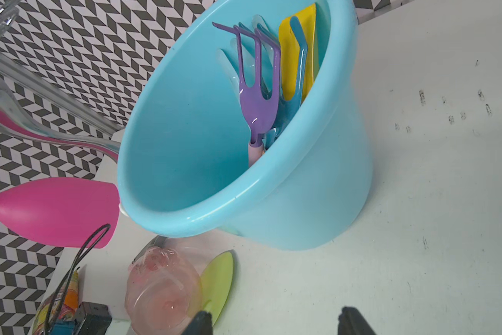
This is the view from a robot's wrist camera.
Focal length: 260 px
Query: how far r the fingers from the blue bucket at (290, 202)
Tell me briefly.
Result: Measured at the fingertips, my distance to the blue bucket at (290, 202) is 8.9 cm.
